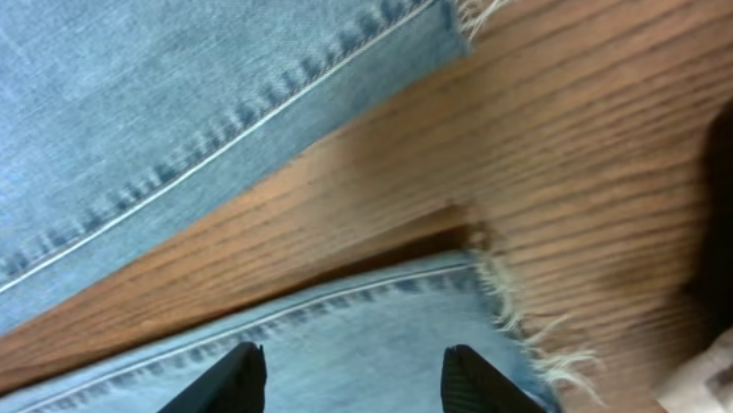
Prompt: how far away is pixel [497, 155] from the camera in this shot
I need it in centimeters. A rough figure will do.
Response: 18 centimeters

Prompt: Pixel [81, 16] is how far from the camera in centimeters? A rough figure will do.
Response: 16 centimeters

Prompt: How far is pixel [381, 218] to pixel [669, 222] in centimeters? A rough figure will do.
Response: 12 centimeters

